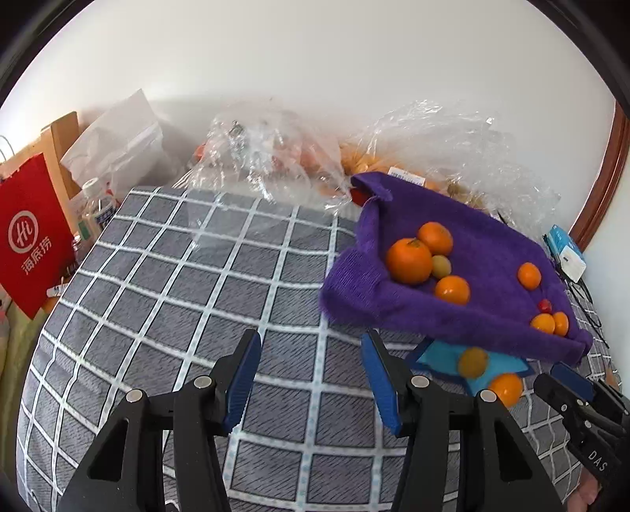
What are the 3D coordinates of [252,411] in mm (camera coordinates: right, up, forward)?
(-35, -82, 125)

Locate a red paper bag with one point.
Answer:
(28, 236)

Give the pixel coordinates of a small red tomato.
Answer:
(544,304)

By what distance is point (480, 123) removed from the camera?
24.1cm

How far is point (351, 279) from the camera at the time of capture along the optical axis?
15.8 centimetres

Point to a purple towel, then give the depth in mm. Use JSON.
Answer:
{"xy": [473, 236], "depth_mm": 293}

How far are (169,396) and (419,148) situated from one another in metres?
0.431

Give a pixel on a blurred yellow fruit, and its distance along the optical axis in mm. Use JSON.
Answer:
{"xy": [473, 361], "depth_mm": 149}

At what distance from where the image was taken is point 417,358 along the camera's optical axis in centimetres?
16.1

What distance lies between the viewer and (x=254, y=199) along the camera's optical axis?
24.6 centimetres

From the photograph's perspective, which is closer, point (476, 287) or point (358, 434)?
point (358, 434)

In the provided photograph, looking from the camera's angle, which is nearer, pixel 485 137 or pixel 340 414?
pixel 340 414

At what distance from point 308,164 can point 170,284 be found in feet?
0.639

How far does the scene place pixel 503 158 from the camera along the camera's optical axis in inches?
12.29

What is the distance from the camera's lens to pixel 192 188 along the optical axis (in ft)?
0.742

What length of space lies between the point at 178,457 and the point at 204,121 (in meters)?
0.521

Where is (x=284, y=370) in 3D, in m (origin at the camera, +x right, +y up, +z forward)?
(-0.017, -0.061, 0.145)

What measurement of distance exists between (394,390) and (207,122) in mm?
517

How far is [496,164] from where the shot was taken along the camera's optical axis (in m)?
0.318

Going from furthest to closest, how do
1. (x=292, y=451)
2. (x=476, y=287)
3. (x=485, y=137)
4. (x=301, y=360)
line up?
1. (x=485, y=137)
2. (x=476, y=287)
3. (x=301, y=360)
4. (x=292, y=451)

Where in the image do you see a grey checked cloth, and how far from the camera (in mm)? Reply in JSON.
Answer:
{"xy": [189, 284], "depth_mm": 177}

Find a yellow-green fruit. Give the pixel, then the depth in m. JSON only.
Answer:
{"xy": [441, 266], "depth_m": 0.206}

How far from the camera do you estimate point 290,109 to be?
359mm
